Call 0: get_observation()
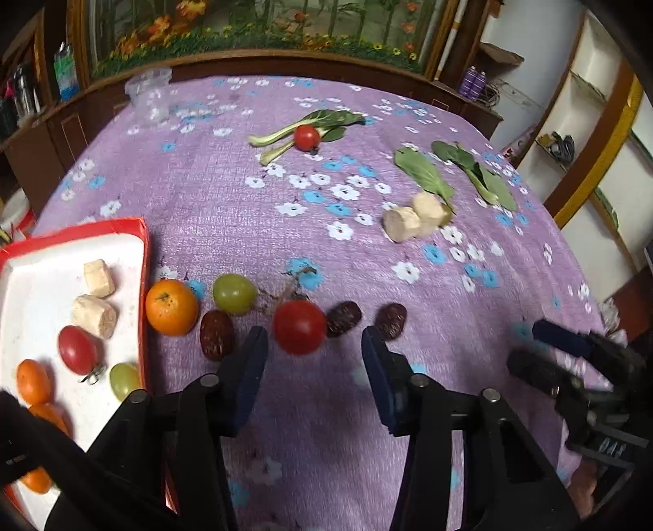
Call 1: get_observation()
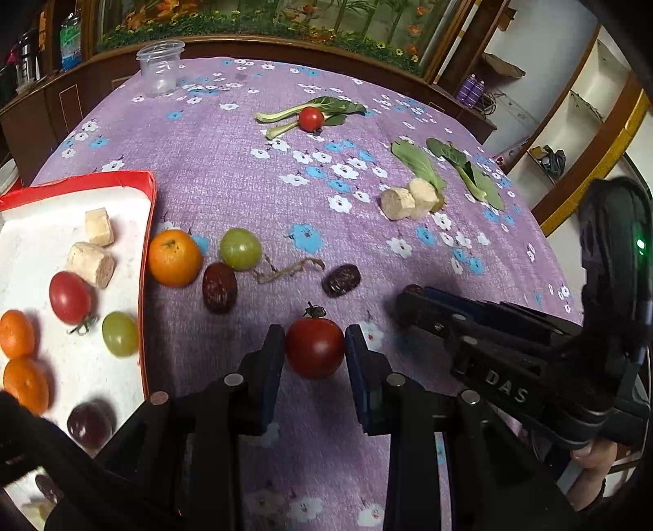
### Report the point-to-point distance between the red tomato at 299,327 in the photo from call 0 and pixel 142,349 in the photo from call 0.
3.6 in

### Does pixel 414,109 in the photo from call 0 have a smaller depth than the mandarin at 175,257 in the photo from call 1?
no

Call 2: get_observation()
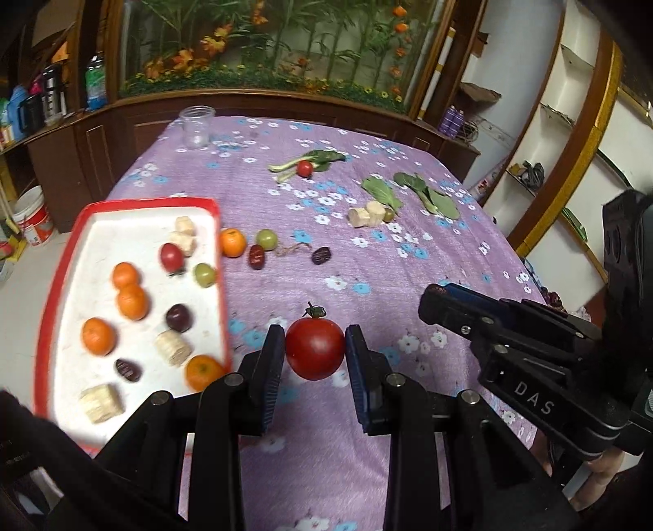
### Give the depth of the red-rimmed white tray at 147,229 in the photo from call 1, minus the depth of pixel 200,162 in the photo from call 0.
-4.5 in

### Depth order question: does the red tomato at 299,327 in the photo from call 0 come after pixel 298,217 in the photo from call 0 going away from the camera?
no

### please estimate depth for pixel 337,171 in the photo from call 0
10.3 in

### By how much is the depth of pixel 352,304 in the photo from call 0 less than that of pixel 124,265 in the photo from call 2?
1.9 in

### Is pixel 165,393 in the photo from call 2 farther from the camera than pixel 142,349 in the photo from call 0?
no

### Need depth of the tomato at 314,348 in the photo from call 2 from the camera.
4.5 in

